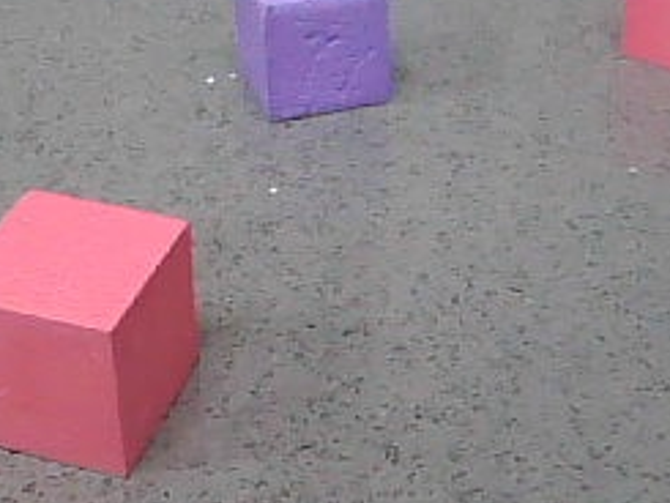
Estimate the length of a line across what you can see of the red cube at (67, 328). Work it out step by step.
Physical size ≈ 8.1 cm
Opposite edges: (43, 453), (91, 204)
Size in pixels = √((91 - 43)² + (453 - 204)²) = 254 px
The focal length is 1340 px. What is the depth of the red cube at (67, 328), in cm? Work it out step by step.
Depth = focal length × physical size / size in pixels = 1340 × 8.1 / 254 = 42.7 cm
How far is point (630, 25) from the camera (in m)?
0.655
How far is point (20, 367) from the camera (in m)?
0.415
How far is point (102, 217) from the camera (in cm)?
44.5
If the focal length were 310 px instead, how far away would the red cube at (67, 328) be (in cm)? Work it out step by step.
Depth = focal length × physical size / size in pixels = 310 × 8.1 / 254 = 9.9 cm
